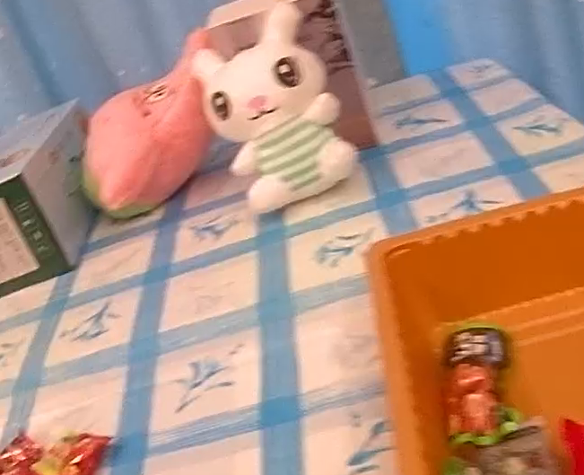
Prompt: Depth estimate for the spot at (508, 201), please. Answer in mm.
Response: 565 mm.

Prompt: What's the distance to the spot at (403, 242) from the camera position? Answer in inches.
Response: 17.8 in.

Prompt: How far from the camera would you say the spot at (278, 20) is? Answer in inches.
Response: 25.6 in.

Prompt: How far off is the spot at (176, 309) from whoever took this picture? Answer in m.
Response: 0.592 m.

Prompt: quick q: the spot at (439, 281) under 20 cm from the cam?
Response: No.

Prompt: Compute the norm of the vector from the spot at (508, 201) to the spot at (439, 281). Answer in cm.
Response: 15.3 cm.

